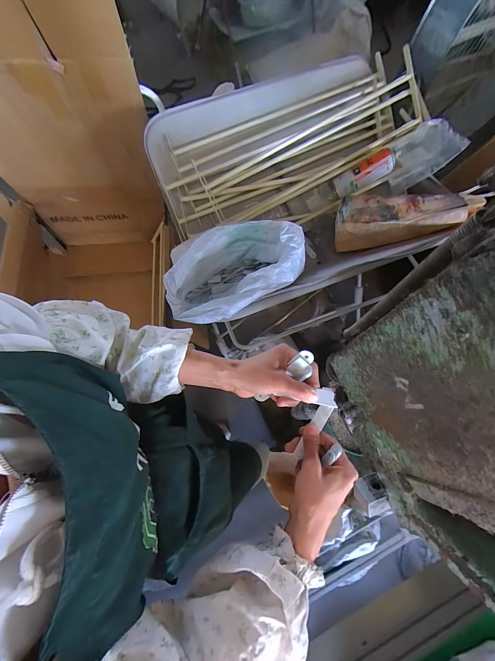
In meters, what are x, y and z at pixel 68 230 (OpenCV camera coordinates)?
(-0.925, -0.502, 1.391)

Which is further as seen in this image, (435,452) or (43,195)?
(43,195)

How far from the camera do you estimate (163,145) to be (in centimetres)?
84.4

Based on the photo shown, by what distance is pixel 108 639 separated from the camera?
167mm

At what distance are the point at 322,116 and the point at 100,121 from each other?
0.714 m

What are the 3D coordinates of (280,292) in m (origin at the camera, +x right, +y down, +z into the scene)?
(0.071, -0.079, 0.599)

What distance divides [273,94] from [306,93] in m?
0.101

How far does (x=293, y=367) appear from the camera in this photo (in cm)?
33.7

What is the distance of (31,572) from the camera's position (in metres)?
0.134

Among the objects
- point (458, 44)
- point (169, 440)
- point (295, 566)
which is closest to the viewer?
point (295, 566)

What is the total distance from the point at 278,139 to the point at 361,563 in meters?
1.562

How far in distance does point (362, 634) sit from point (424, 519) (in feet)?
2.118

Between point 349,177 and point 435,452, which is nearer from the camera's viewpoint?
point 435,452

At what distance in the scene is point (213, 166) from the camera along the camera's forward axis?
0.813 meters

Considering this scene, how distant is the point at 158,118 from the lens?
0.818 metres

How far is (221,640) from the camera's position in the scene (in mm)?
239

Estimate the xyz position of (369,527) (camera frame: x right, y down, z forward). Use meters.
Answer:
(0.504, 0.824, 1.051)

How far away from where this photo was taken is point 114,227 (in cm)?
140.2

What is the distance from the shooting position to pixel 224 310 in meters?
0.574

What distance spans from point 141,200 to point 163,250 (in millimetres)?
289

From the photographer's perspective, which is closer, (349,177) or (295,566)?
(295,566)

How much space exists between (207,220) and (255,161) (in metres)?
0.217

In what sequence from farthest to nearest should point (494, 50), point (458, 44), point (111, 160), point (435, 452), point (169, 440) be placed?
1. point (494, 50)
2. point (458, 44)
3. point (111, 160)
4. point (169, 440)
5. point (435, 452)
